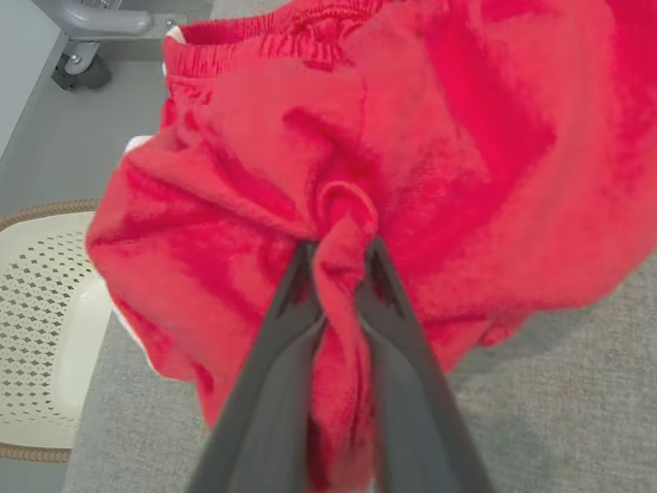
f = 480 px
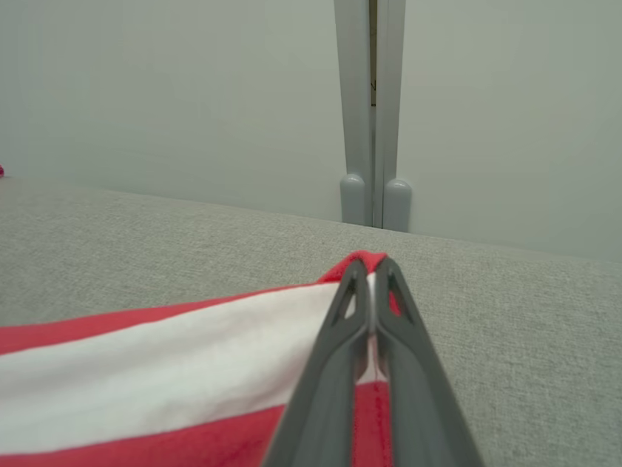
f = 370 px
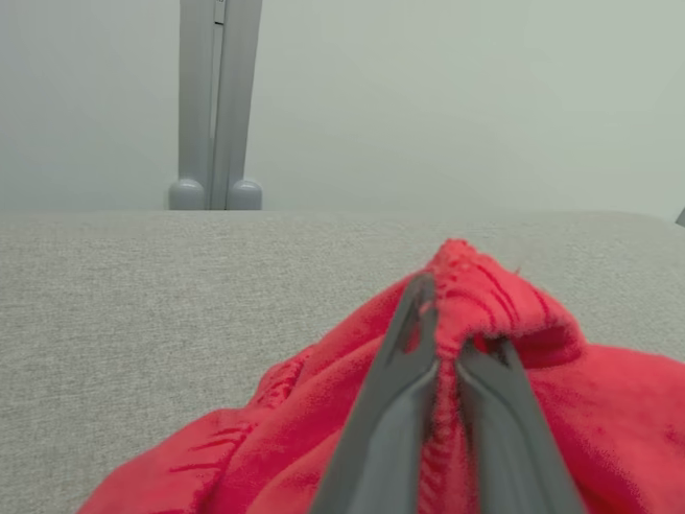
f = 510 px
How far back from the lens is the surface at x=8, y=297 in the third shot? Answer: 269 millimetres
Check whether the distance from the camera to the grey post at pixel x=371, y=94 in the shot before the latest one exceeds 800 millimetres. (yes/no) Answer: No
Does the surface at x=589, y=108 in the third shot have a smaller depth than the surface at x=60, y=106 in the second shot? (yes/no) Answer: No
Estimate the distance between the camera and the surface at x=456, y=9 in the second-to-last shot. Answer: 364 millimetres
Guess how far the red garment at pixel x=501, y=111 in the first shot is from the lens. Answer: 116 millimetres
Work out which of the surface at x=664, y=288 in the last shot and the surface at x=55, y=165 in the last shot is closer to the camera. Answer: The surface at x=664, y=288 in the last shot
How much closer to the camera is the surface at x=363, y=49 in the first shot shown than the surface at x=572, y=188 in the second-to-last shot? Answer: 297 millimetres
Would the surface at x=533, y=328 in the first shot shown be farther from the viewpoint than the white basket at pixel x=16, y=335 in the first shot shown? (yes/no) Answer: No
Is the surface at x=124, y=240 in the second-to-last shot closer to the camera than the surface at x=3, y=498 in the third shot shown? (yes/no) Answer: No
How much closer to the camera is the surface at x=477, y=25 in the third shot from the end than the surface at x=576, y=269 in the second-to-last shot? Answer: 96 millimetres
